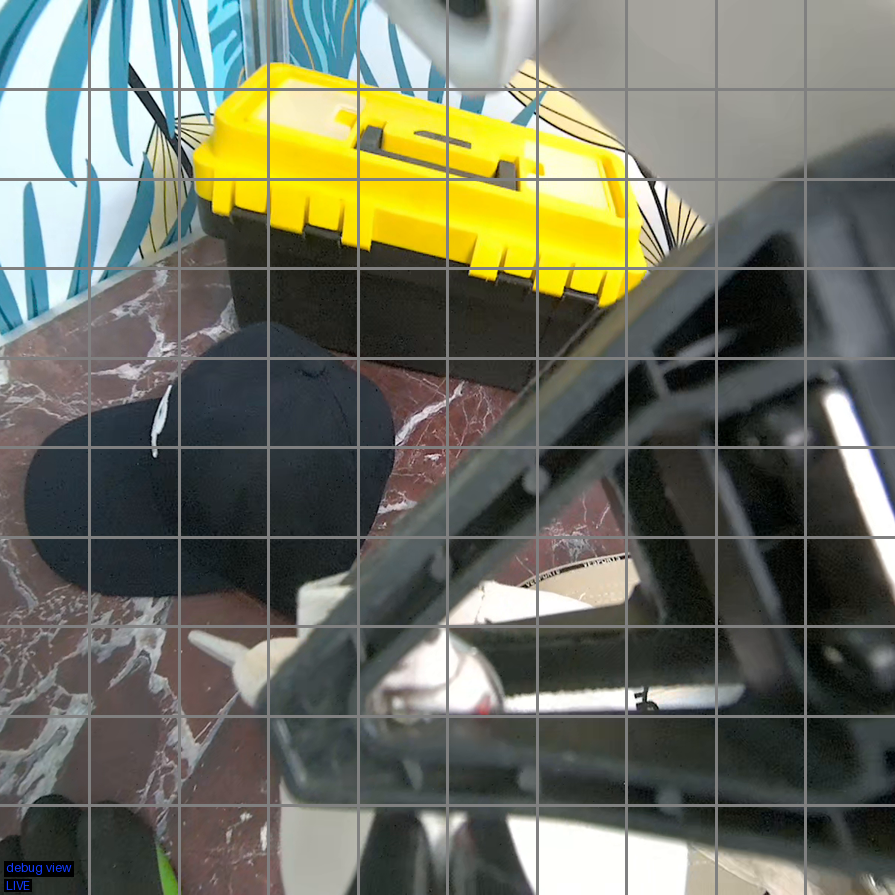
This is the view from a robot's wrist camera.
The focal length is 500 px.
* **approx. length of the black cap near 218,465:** 25 centimeters
